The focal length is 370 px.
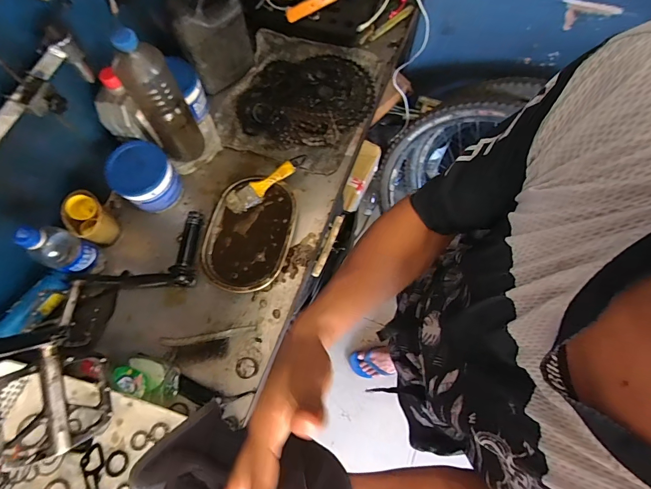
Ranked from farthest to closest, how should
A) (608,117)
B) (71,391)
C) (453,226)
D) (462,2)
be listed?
(462,2)
(71,391)
(453,226)
(608,117)

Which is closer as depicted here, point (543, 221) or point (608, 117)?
point (608, 117)

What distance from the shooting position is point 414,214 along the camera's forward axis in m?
0.414

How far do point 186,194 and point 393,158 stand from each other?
2.549 feet

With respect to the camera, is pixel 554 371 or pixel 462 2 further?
pixel 462 2

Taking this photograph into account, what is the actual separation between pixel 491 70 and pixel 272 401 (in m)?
1.225

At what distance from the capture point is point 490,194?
330 millimetres

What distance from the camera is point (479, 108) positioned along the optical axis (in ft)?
3.496

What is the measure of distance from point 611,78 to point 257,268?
54.4cm

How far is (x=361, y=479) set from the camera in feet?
1.277

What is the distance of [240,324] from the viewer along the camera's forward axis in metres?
0.640

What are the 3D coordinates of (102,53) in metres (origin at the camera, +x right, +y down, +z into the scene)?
(-0.364, -0.311, 0.600)

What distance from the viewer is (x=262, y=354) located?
624 millimetres

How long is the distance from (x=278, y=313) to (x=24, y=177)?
438mm

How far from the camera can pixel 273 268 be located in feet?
2.150

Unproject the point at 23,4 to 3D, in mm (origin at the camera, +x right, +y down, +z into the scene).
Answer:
(-381, -302, 464)

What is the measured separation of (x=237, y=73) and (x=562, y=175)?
714mm

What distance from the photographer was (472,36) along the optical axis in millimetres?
1043

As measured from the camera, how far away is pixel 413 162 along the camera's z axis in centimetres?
134.7

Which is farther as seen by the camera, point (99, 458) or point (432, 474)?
point (99, 458)

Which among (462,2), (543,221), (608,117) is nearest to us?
(608,117)

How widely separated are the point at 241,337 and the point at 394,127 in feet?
3.258

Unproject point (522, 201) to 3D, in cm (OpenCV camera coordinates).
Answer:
(14.5, -3.2, 27.1)
